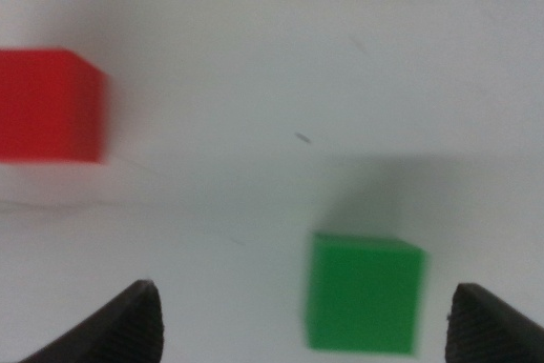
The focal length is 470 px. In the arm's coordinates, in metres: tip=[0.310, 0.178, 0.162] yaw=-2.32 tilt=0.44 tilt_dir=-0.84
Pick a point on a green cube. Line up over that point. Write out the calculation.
Green cube: at (367, 268)
Going straight down, the gripper lands at: (279, 273)
Gap right in the picture: about 0.038 m
Gap up in the picture: about 0.005 m
Picture right, in the arm's axes = (cos(yaw), sin(yaw)) = (cos(-2.32), sin(-2.32)) = (-0.681, -0.732)
Picture up, in the arm's axes = (-sin(yaw), cos(yaw)) = (0.732, -0.681)
Move = gap right * picture right + gap up * picture up = 0.038 * (-0.681, -0.732) + 0.005 * (0.732, -0.681) = (-0.022, -0.031) m
New position = tip + move = (0.310, 0.178) + (-0.022, -0.031) = (0.288, 0.147) m
Length of the move = sqrt((-0.022)^2 + (-0.031)^2) = 0.038 m
Lined up before the move (within 0.02 m)? 0.038 >= 0.02, so no
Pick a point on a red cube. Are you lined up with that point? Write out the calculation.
Red cube: at (33, 99)
Going straight down, the gripper lands at: (279, 273)
Gap right in the picture: about -0.103 m
Gap up in the picture: about 0.076 m
Picture right, in the arm's axes = (cos(yaw), sin(yaw)) = (cos(-2.32), sin(-2.32)) = (-0.681, -0.732)
Picture up, in the arm's axes = (-sin(yaw), cos(yaw)) = (0.732, -0.681)
Move = gap right * picture right + gap up * picture up = -0.103 * (-0.681, -0.732) + 0.076 * (0.732, -0.681) = (0.126, 0.024) m
New position = tip + move = (0.310, 0.178) + (0.126, 0.024) = (0.436, 0.202) m
Length of the move = sqrt(0.126^2 + 0.024^2) = 0.128 m
Lined up (within 0.02 m)? 0.128 >= 0.02, so no
